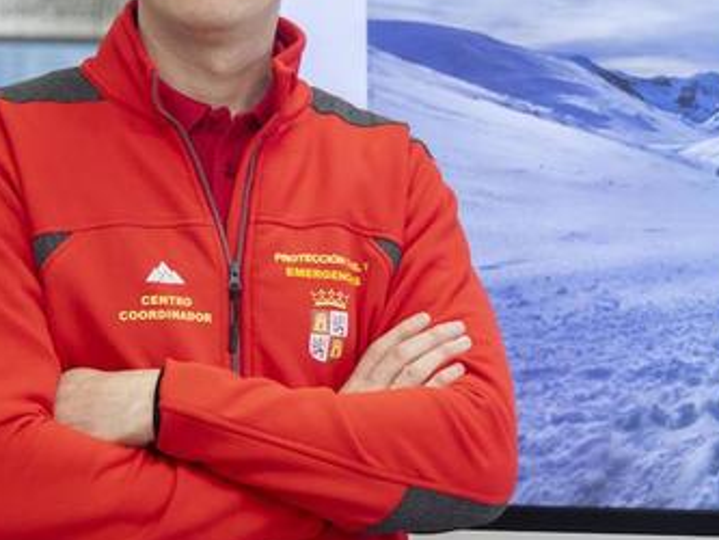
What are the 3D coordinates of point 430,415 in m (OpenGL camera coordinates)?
(0.06, -0.13, -1.76)

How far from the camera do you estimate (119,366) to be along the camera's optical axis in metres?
1.79

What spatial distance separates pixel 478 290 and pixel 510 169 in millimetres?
477

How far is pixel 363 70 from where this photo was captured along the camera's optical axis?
2412mm

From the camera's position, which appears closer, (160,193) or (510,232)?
(160,193)

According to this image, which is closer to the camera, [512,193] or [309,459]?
[309,459]

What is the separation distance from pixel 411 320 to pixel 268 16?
0.32m

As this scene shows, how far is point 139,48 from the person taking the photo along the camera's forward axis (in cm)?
189

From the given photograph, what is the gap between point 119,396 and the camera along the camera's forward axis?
5.63 feet

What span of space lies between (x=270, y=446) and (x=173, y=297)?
0.19m

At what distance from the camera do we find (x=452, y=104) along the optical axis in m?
2.39

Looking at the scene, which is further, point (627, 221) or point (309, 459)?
point (627, 221)

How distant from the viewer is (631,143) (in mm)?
2341

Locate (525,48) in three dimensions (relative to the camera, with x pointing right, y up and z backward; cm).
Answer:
(20, 27, -236)

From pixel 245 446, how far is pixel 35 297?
24 centimetres

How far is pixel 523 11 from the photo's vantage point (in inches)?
93.1

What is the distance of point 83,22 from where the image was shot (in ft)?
42.4

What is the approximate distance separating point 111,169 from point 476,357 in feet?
1.26

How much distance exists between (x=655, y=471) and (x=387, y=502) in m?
0.67

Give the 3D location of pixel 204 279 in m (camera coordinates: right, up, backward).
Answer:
(-0.14, -0.01, -1.80)

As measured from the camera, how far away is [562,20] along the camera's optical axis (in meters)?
2.36
